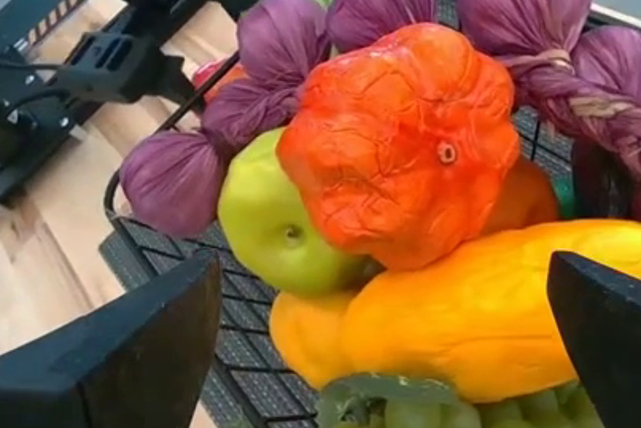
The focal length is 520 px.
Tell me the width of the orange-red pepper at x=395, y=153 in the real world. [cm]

approximately 7.4 cm

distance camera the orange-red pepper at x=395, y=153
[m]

approximately 0.148 m

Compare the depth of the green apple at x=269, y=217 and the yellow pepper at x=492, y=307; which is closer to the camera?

the yellow pepper

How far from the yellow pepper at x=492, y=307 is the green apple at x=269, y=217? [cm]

approximately 9.0 cm

